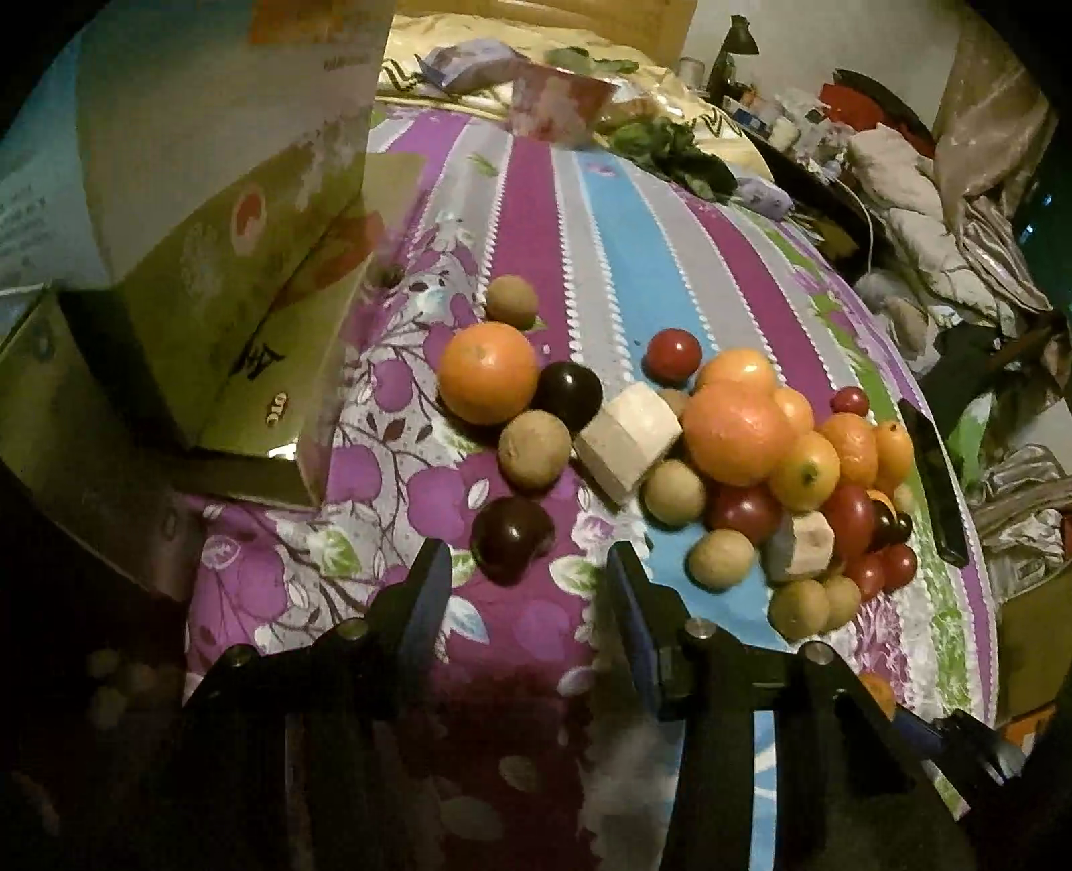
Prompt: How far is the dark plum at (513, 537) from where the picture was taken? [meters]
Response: 0.117 meters

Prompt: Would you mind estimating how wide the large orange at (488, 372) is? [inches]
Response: 1.3 inches

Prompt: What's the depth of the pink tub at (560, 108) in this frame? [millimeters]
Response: 342 millimeters

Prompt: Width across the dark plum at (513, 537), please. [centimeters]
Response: 2.6 centimeters

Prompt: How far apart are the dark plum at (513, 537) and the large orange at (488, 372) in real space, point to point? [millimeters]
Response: 51 millimeters

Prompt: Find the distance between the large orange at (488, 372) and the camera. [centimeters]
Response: 12.8 centimeters

